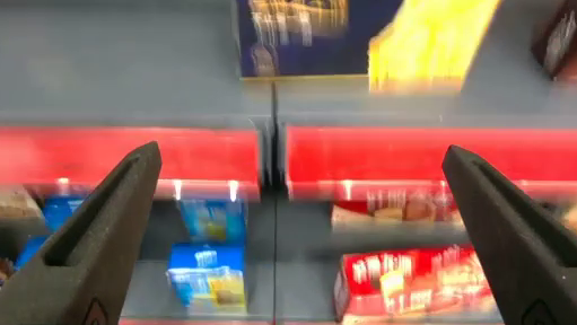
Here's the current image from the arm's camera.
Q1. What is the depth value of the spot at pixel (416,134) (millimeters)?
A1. 253 mm

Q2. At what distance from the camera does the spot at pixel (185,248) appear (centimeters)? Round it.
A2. 50 cm

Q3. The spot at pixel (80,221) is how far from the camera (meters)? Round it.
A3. 0.08 m

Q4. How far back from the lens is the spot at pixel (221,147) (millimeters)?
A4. 251 mm

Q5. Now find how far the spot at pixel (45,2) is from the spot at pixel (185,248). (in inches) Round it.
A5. 13 in

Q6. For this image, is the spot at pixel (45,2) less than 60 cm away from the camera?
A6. yes

